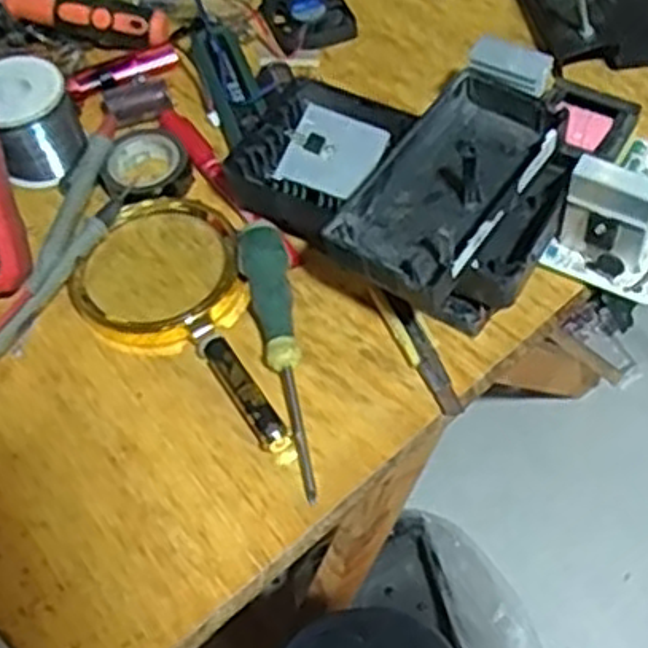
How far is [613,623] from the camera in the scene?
3.002 feet

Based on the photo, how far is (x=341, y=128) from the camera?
20.29 inches

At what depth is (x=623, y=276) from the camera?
480 millimetres

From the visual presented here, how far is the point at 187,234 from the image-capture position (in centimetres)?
53.1

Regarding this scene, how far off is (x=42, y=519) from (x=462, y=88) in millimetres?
297

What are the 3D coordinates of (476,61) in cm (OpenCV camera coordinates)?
(8.3, -14.1, 50.9)

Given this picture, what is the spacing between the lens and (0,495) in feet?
1.491

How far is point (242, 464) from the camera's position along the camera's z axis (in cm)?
45.1

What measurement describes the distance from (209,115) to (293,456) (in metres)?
0.230

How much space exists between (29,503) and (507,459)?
2.217ft

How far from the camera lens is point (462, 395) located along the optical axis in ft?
1.523

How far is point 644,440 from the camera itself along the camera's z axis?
1027 millimetres

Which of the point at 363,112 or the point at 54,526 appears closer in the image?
the point at 54,526

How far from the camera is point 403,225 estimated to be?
469 millimetres

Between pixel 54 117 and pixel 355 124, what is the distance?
0.544ft

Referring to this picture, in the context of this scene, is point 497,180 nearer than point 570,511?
Yes

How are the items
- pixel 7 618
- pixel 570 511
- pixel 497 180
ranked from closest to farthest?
pixel 7 618
pixel 497 180
pixel 570 511

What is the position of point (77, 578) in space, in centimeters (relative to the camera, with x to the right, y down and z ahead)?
(-10.9, 11.4, 42.7)

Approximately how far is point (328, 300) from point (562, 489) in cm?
60.3

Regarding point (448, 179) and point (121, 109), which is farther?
point (121, 109)

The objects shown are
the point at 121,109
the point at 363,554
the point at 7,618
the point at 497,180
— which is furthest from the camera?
the point at 363,554

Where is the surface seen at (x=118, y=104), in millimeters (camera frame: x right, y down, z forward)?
(-119, -128, 576)

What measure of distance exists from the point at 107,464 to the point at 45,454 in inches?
1.24
